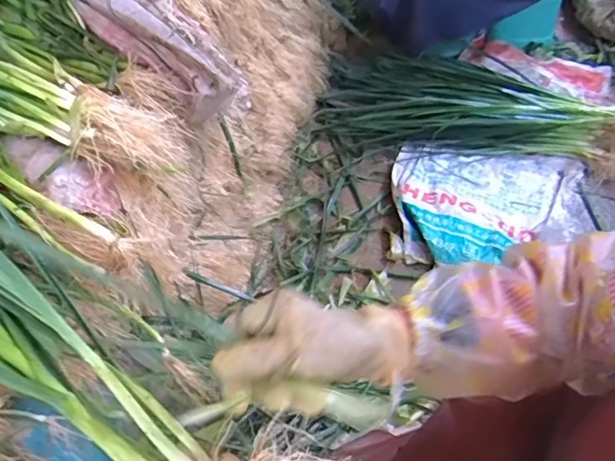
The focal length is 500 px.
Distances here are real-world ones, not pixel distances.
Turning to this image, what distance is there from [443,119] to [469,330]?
0.971 m

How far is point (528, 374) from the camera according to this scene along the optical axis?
0.402 metres

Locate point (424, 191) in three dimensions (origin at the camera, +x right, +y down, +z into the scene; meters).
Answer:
(0.276, -0.091, 1.182)

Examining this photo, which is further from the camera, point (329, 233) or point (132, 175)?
point (329, 233)

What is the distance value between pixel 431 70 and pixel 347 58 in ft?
0.776

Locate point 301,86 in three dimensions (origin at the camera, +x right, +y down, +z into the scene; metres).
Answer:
(-0.014, -0.355, 1.242)

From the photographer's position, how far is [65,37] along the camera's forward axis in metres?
0.723

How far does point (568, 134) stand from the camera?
4.128ft

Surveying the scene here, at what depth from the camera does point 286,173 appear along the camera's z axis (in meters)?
1.200

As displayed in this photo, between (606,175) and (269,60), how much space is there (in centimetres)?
85.7

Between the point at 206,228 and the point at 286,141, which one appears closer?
the point at 206,228

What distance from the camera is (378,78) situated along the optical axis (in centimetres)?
140.2

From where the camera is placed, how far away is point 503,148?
4.153 feet

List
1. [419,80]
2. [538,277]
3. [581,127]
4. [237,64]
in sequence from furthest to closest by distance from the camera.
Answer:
[419,80] > [581,127] > [237,64] > [538,277]

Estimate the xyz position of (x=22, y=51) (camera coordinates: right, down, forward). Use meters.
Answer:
(-0.370, -0.231, 0.649)

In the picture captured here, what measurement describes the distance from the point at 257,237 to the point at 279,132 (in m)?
0.257

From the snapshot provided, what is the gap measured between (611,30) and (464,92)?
66.0cm

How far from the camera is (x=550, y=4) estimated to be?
146.8 centimetres

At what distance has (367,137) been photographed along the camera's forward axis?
51.74 inches

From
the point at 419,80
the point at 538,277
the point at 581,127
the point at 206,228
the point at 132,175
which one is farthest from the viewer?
the point at 419,80

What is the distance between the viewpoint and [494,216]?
1155 millimetres

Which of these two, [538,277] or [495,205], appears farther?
[495,205]

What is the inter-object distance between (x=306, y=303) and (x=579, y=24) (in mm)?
1686
